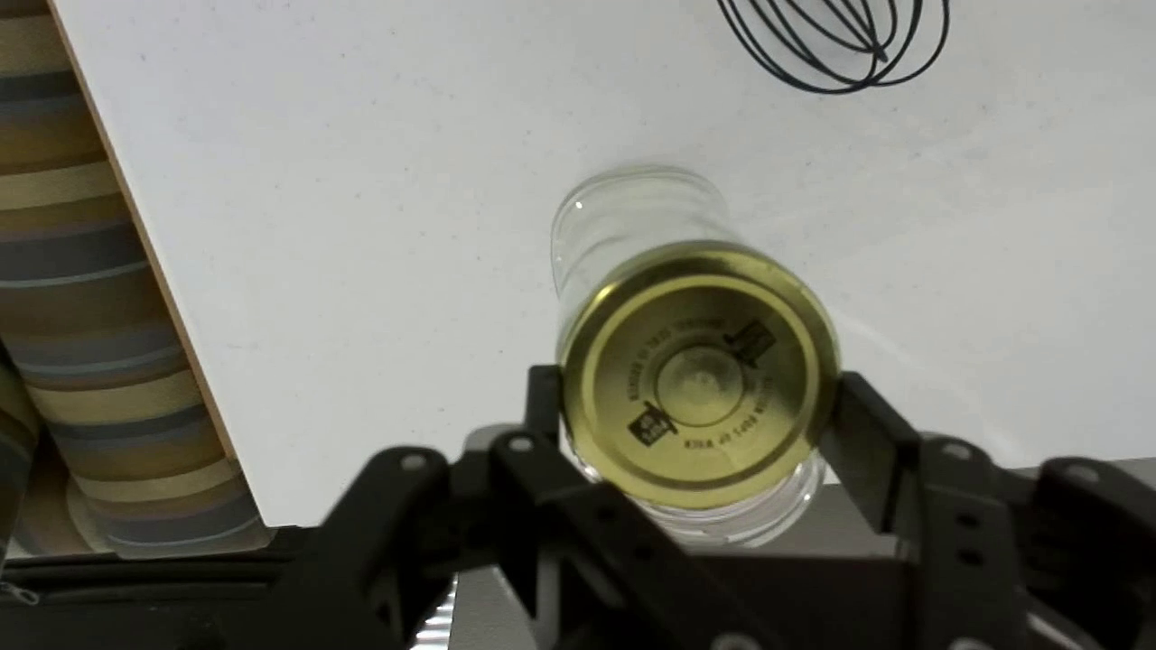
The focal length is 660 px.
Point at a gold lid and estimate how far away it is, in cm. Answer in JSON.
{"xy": [700, 355], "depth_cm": 15.2}
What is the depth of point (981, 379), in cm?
38.0
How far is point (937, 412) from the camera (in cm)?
39.0
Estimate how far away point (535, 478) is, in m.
0.110
